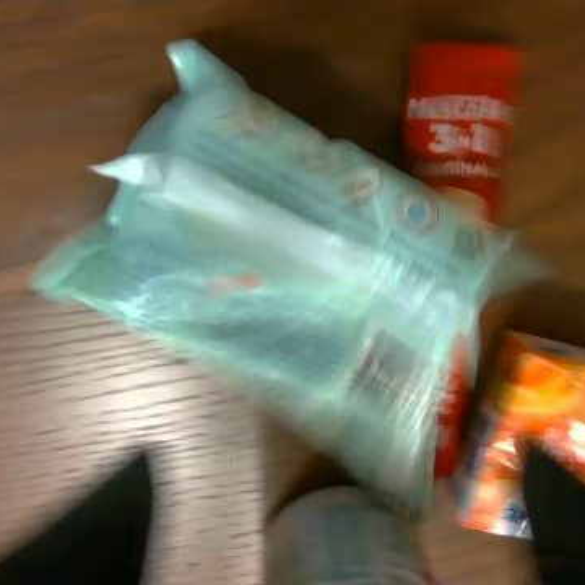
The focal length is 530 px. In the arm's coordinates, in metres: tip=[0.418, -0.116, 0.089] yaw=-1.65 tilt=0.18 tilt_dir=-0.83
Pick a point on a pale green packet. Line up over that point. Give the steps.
Pale green packet: pixel (283, 309)
Going straight down, the gripper lands at: (299, 341)
Gap right in the picture ~ -0.005 m
Gap up in the picture ~ 0.011 m
Picture right, in the arm's axes = (cos(yaw), sin(yaw)) = (cos(-1.65), sin(-1.65)) = (-0.079, -0.997)
Picture up, in the arm's axes = (-sin(yaw), cos(yaw)) = (0.997, -0.079)
Move = gap right * picture right + gap up * picture up = -0.005 * (-0.079, -0.997) + 0.011 * (0.997, -0.079) = (0.011, 0.004) m
Goal = tip + move = (0.418, -0.116) + (0.011, 0.004) = (0.429, -0.112) m
Length of the move = sqrt(0.011**2 + 0.004**2) = 0.012 m
Lined up to begin with (within 0.02 m)? 0.012 < 0.02, so yes
